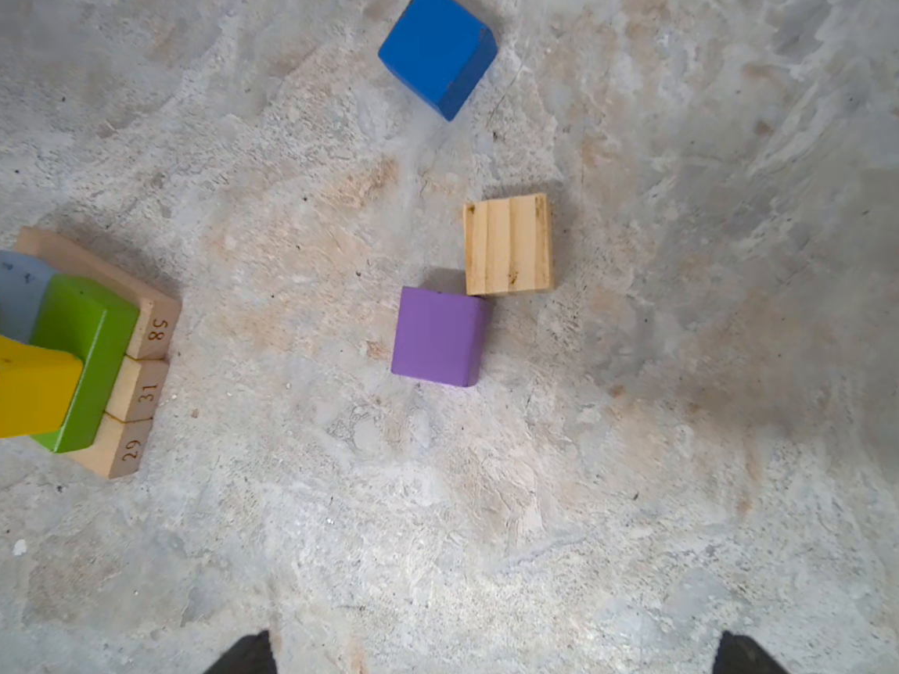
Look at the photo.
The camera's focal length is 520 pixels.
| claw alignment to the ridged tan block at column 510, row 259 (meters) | right: 0.009 / up: 0.037 |
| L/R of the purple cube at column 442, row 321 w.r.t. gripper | left |
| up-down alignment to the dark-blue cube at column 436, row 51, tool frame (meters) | up: 0.097 |
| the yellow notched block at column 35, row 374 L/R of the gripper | left |
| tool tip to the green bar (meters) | 0.200 |
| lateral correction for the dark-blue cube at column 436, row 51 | left |
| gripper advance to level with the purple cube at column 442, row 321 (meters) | 0.111 |
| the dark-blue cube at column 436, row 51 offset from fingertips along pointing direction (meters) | 0.148 |
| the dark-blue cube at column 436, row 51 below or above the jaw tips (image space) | above |
